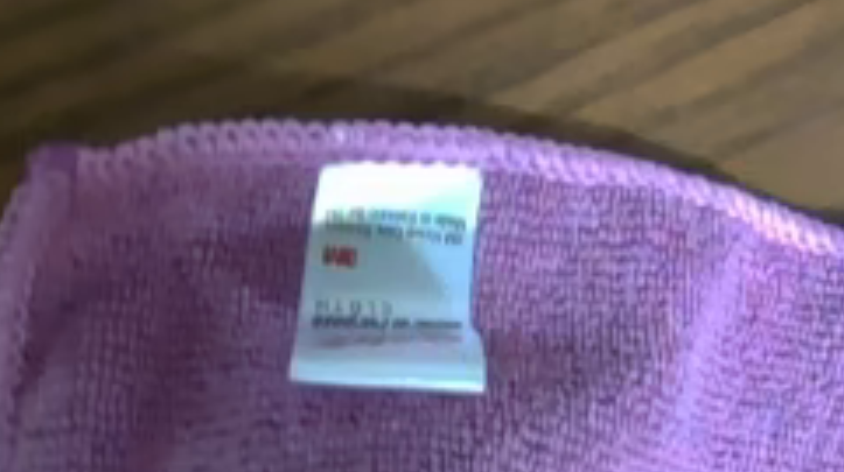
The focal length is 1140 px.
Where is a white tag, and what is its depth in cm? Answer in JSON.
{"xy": [383, 337], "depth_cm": 13.6}
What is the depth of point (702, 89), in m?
0.16
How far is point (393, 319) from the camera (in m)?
0.14
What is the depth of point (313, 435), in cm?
13.2
